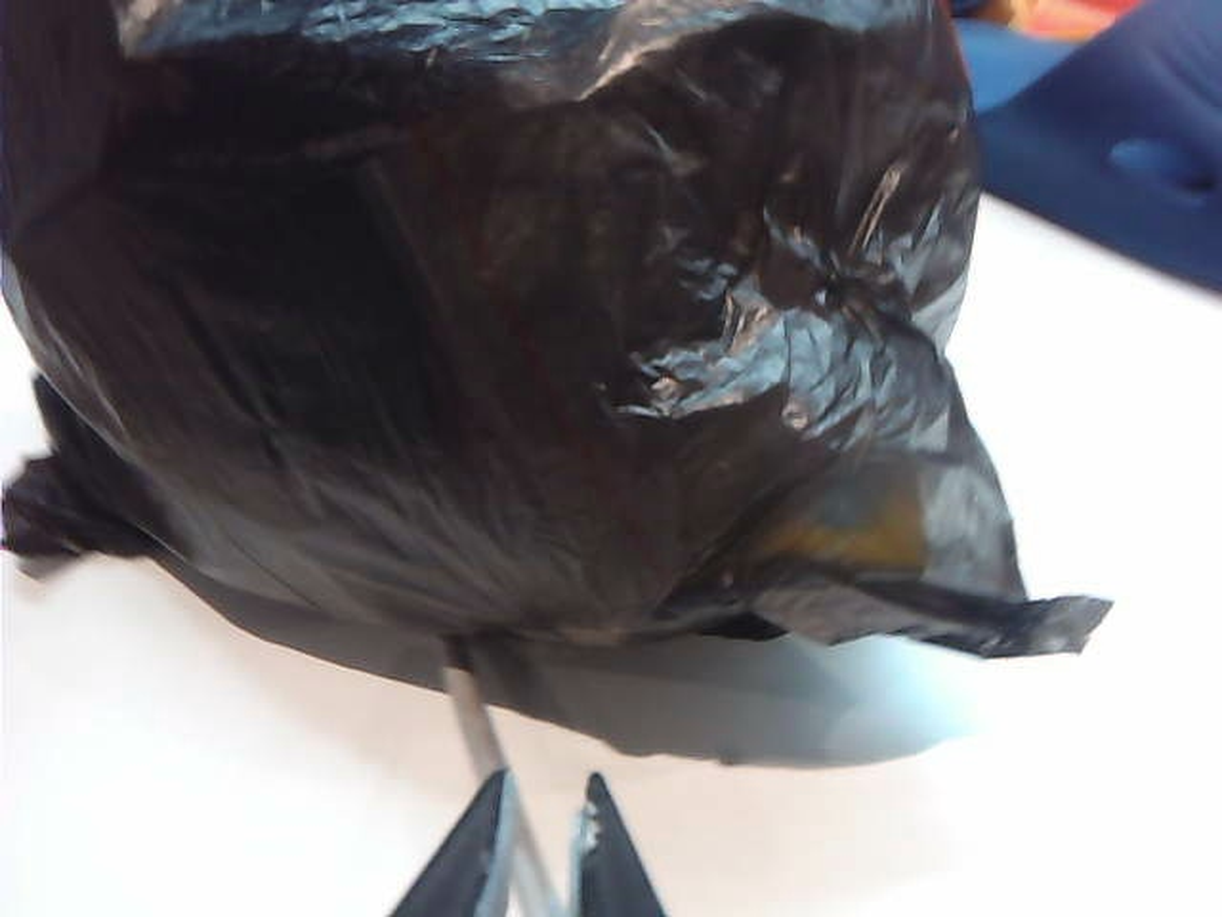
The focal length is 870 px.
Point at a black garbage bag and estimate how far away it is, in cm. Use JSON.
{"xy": [440, 316], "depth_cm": 14.5}
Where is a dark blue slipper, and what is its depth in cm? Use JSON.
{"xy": [1100, 132], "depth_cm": 32.3}
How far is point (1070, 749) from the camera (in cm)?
19.7
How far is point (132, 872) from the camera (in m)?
0.20
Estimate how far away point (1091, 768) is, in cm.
19.4
